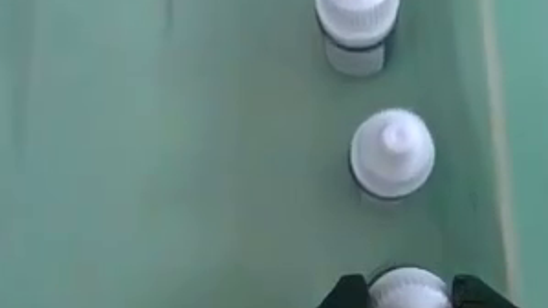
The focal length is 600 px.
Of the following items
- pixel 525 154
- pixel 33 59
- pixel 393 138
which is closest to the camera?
pixel 393 138

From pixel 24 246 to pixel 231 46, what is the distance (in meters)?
0.075

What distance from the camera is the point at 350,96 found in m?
0.159

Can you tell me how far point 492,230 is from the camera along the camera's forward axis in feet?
0.484

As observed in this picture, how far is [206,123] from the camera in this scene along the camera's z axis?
163 mm

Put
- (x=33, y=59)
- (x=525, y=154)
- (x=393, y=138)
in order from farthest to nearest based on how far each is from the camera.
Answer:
(x=33, y=59) → (x=525, y=154) → (x=393, y=138)

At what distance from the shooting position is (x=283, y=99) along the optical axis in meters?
0.161

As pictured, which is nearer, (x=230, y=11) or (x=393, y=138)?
(x=393, y=138)

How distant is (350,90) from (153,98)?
0.172ft

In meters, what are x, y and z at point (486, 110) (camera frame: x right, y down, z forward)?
(0.056, -0.012, 0.153)

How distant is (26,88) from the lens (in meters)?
0.172

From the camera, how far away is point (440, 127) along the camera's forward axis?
15.4 centimetres

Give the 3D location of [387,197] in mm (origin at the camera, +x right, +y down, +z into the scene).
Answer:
(24, 9, 122)

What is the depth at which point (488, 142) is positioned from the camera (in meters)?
0.152

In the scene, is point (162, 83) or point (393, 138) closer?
point (393, 138)

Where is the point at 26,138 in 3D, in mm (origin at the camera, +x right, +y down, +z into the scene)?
(-64, -4, 170)

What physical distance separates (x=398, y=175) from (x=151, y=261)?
0.077 m

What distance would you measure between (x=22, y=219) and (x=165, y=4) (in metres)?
0.068

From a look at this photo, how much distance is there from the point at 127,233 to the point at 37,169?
30 millimetres

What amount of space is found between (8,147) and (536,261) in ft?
0.466

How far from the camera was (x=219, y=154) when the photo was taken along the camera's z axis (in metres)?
0.161

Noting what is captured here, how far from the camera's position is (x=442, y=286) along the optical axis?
9.9 centimetres

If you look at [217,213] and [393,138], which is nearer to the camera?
[393,138]
